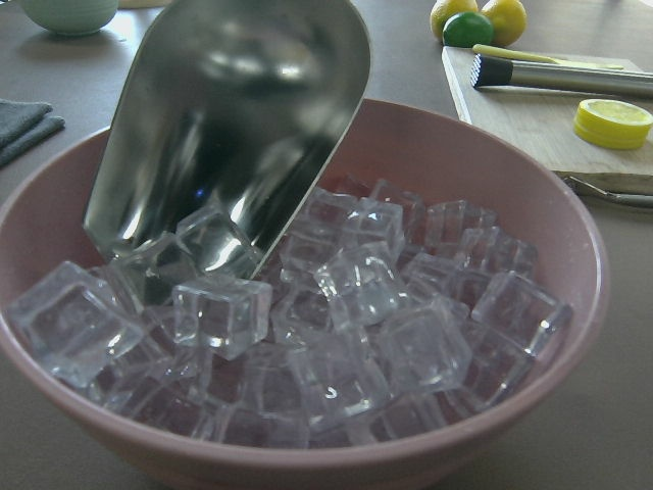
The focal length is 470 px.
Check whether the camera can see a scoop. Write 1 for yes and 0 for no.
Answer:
1
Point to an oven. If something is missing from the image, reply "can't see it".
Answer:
can't see it
